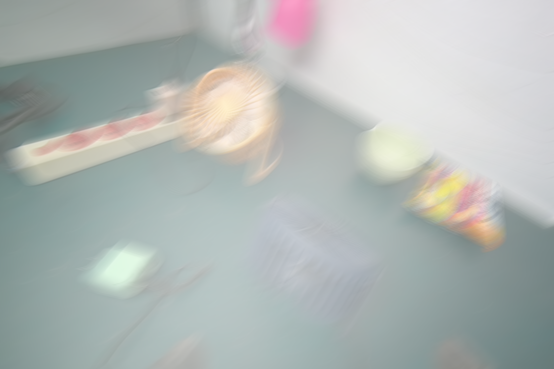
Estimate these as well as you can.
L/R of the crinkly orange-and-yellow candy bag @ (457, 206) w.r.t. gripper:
right
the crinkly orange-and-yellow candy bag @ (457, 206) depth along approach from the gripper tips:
0.327 m
